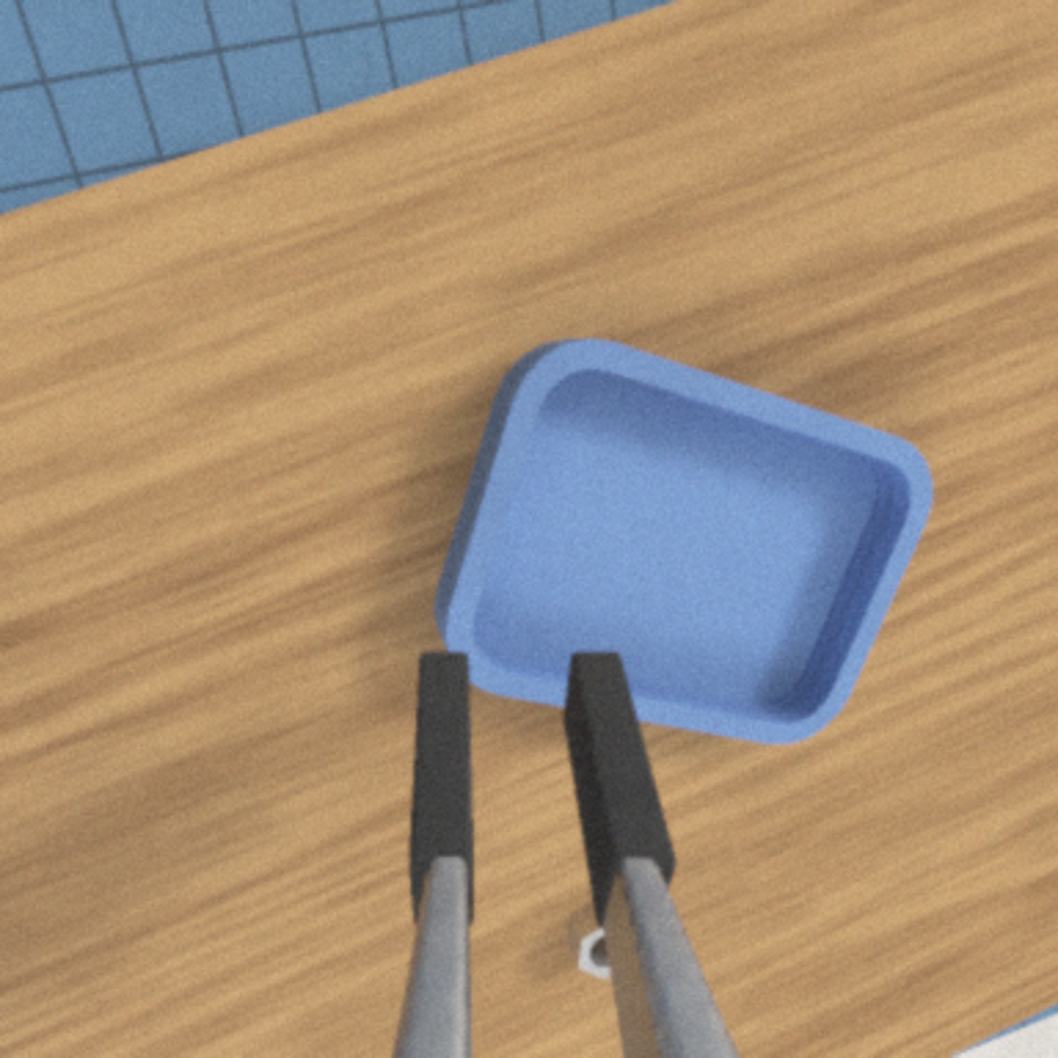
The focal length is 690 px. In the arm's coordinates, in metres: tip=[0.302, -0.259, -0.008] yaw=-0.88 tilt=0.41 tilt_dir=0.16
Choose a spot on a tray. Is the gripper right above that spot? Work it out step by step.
Tray: pixel (676, 541)
Where the gripper would land: (472, 617)
Offset right in the picture ≈ 0.050 m
Offset up in the picture ≈ 0.010 m
Picture right, in the arm's axes = (cos(yaw), sin(yaw)) = (cos(-0.88), sin(-0.88)) = (0.637, -0.771)
Picture up, in the arm's axes = (-sin(yaw), cos(yaw)) = (0.771, 0.637)
Move = offset right · picture right + offset up · picture up = 0.050 · (0.637, -0.771) + 0.010 · (0.771, 0.637) = (0.040, -0.032) m
Goal = tip + move = (0.302, -0.259) + (0.040, -0.032) = (0.342, -0.291) m
Distance to move = √(0.040² + (-0.032)²) = 0.051 m
Lined up (within 0.02 m)? 0.051 ≥ 0.02, so no
